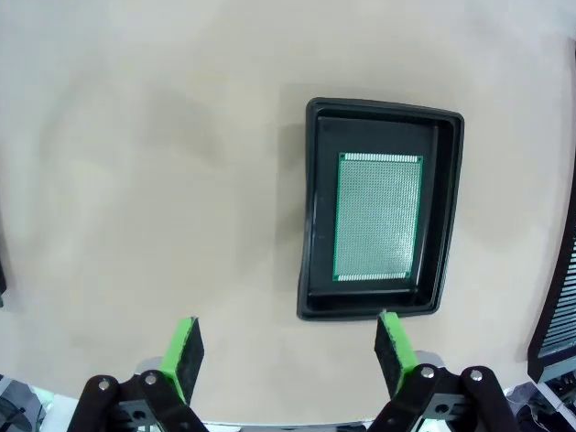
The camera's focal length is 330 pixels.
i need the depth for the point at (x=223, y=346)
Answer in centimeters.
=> 32.4 cm.
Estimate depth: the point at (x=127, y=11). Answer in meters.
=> 0.236 m.
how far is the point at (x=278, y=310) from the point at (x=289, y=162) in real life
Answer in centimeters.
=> 14.4 cm.
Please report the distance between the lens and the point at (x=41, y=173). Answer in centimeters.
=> 26.8 cm.
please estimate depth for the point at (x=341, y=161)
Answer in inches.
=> 11.1 in.
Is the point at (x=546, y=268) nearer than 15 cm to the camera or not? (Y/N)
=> N.
